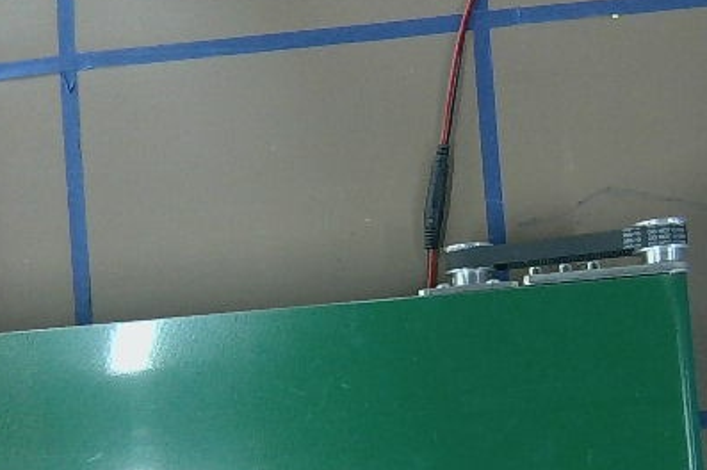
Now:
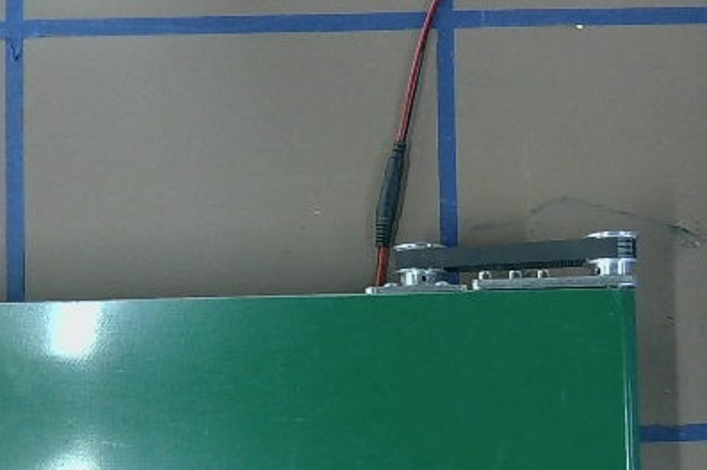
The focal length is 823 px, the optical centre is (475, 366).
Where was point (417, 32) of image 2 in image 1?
[454, 35]
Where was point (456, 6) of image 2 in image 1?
[491, 6]
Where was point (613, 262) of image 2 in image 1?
[663, 249]
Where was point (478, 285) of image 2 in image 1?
[529, 281]
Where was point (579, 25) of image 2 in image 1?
[615, 15]
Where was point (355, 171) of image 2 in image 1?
[400, 176]
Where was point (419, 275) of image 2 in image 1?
[470, 274]
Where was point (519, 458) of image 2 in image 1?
[579, 449]
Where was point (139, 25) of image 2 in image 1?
[185, 50]
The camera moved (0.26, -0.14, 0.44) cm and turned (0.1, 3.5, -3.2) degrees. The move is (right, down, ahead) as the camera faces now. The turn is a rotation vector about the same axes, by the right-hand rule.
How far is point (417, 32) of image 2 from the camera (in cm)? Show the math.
In image 1: (454, 35)
Lens distortion: small
With the camera's turn undone = (454, 35) rotated by (-0.1, -3.5, 3.2) degrees = (422, 34)
Disparity in x = 422 − 417 = 5 px, too small to triangulate
Estimated depth ≈ 46.9 cm
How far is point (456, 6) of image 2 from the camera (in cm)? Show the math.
In image 1: (491, 6)
Lens distortion: small
With the camera's turn undone = (491, 6) rotated by (-0.1, -3.5, 3.2) degrees = (461, 8)
Disparity in x = 461 − 456 = 5 px, too small to triangulate
Estimated depth ≈ 47.0 cm
